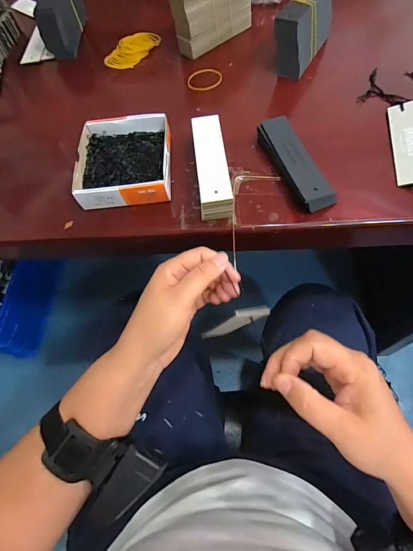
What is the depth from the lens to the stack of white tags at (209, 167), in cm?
36.4
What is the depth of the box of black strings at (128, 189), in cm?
37.4
